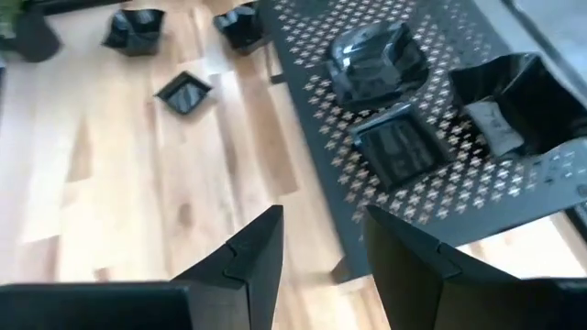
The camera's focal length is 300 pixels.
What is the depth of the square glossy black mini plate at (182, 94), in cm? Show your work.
Physical size ≈ 6.0 cm
Edge pixels: (171, 107), (195, 77)
Size in pixels = sqrt((195 - 171)^2 + (107 - 77)^2) = 38 px
Distance = focal length * physical size / size in pixels = 300 * 6.0 / 38 = 47.4 cm
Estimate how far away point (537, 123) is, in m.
0.247
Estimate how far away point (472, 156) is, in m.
0.248
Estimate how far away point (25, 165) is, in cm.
41.0
